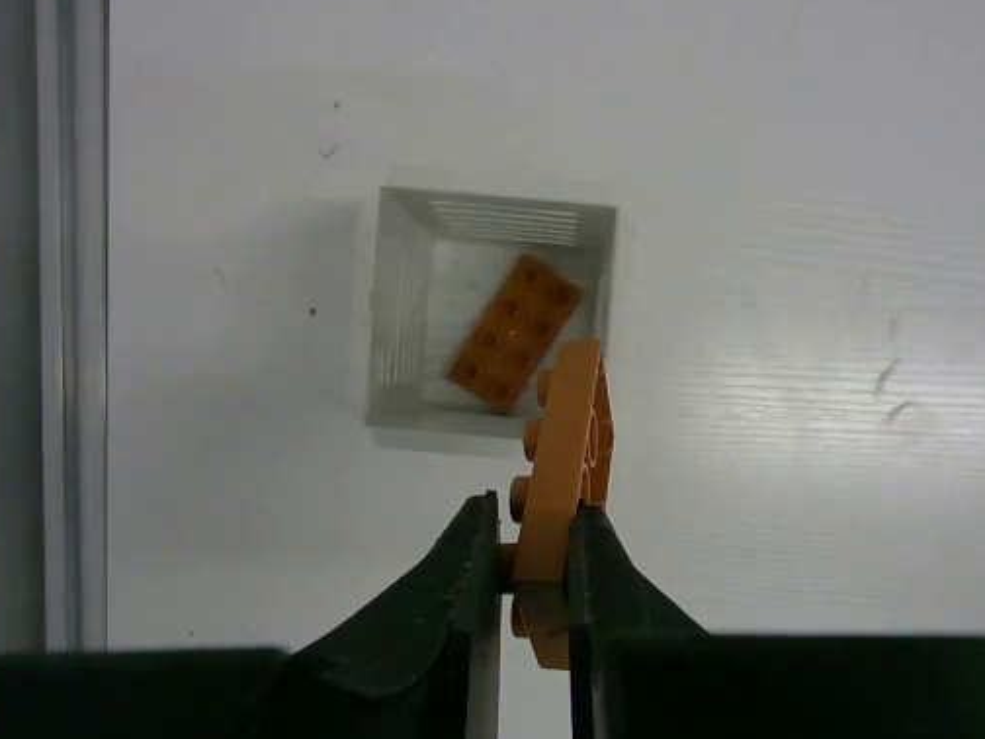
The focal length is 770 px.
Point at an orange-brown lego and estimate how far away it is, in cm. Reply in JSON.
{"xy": [536, 302], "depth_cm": 32.9}
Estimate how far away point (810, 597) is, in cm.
35.2
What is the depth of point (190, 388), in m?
0.34
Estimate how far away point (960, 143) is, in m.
0.34
